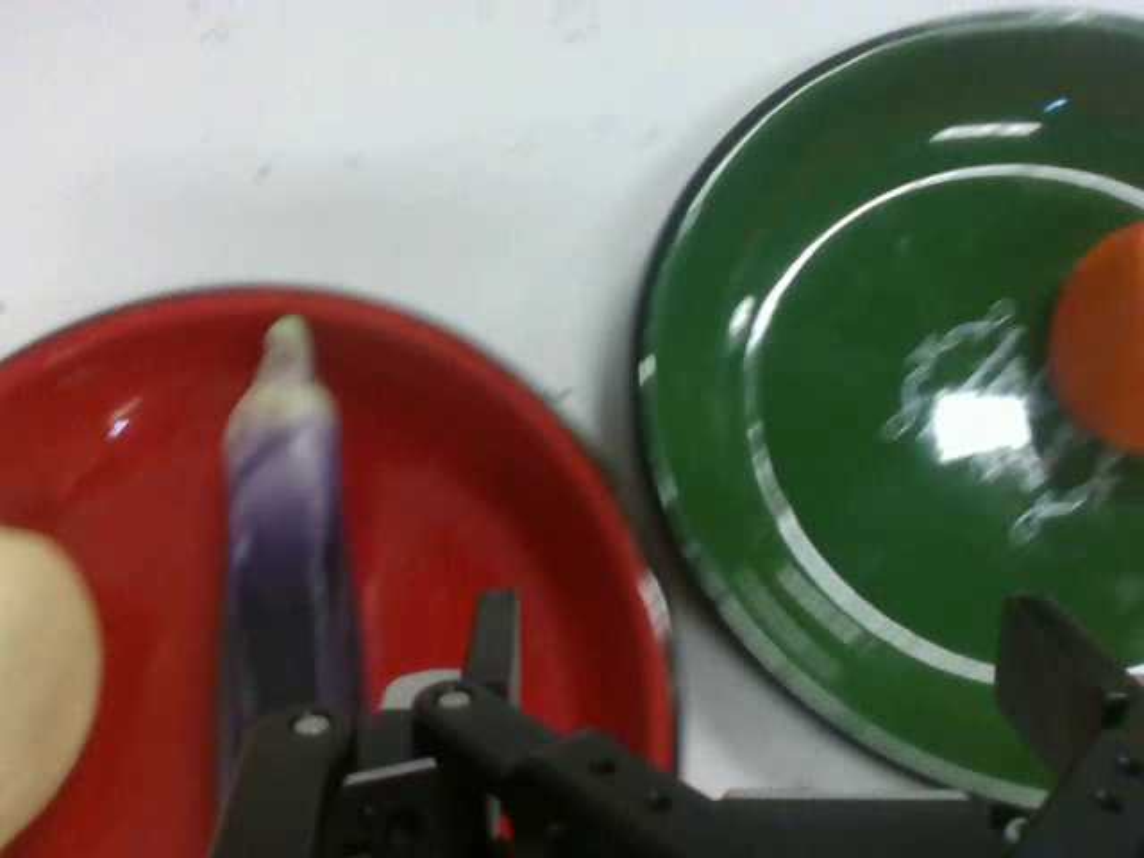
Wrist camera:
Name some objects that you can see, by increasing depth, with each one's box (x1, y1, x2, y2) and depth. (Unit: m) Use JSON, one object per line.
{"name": "beige round object", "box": [0, 527, 102, 849], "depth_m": 0.269}
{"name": "purple eggplant", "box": [220, 316, 363, 790], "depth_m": 0.270}
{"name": "orange round fruit", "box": [1049, 222, 1144, 454], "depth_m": 0.283}
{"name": "red plate", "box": [0, 290, 674, 858], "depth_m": 0.305}
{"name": "green plate", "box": [636, 11, 1144, 804], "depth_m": 0.305}

